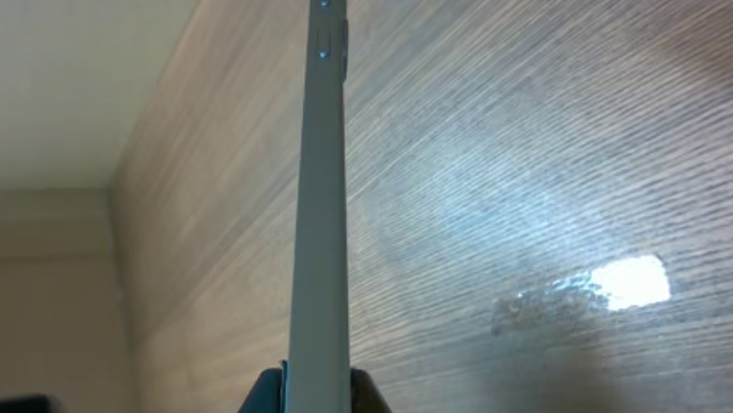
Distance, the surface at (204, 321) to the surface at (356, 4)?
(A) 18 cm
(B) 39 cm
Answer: B
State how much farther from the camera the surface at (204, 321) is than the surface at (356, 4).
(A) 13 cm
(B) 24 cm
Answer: B
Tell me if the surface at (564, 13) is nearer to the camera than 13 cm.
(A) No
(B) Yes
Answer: A
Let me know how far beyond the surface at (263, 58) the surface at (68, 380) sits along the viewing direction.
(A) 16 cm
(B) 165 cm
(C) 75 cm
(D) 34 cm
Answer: D
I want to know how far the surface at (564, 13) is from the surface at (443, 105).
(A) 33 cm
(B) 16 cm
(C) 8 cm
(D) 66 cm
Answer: C
